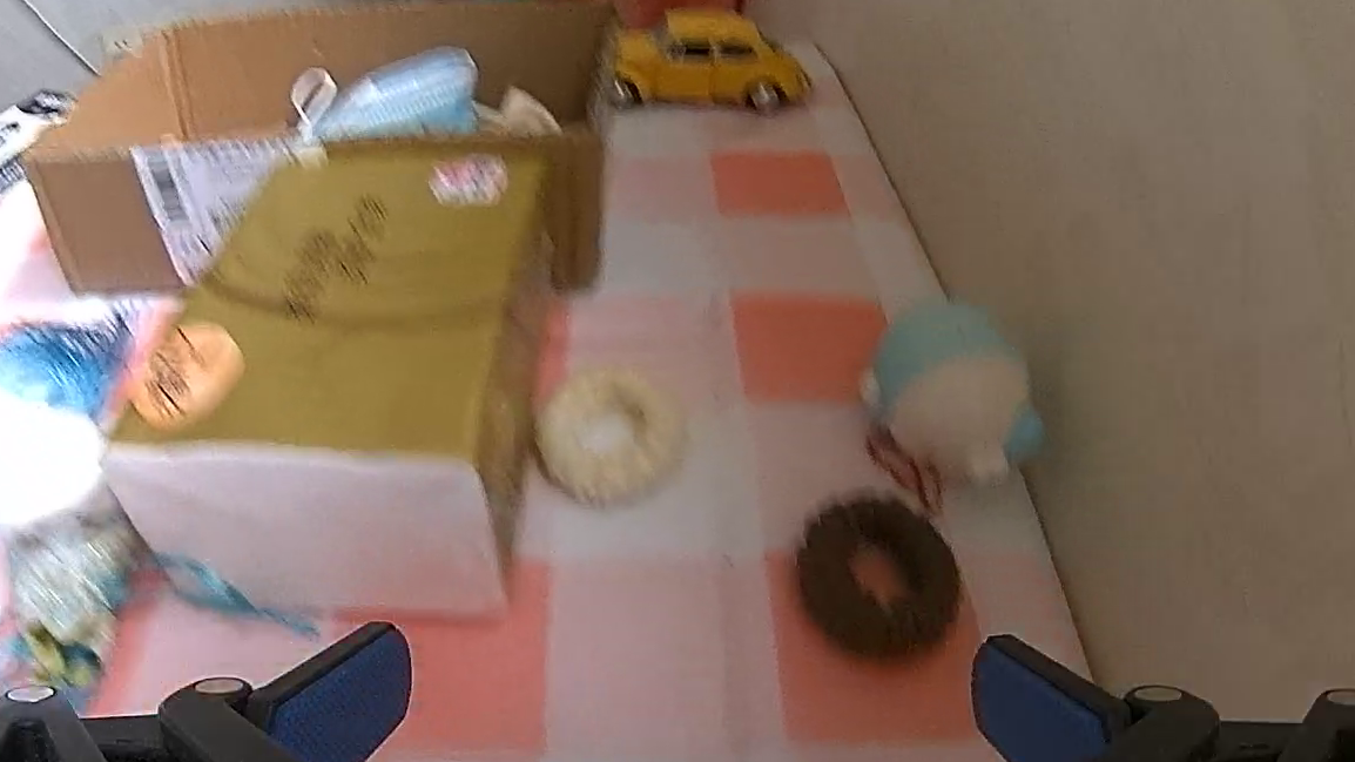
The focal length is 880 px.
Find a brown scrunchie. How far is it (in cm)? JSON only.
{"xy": [877, 627], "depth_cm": 20.4}
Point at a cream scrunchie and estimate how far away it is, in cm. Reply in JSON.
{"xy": [604, 473], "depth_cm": 23.6}
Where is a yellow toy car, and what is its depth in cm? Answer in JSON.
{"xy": [708, 55], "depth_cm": 41.1}
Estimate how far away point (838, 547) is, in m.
0.22
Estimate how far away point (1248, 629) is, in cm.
15.5
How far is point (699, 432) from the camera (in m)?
0.26
